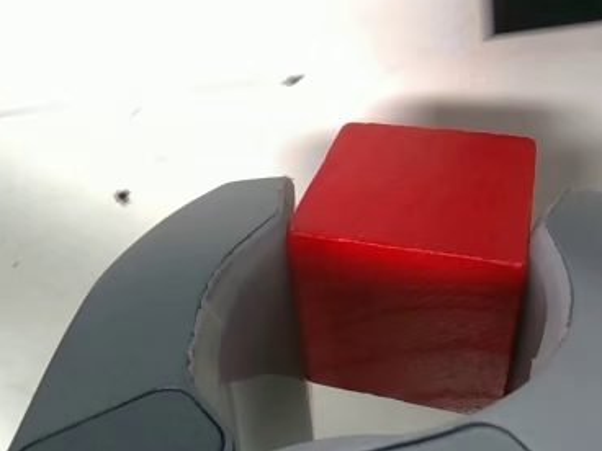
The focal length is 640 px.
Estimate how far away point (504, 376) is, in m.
0.111
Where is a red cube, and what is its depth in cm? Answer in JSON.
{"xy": [414, 218], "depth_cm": 10.7}
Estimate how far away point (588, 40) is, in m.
0.154
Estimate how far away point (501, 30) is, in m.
0.157
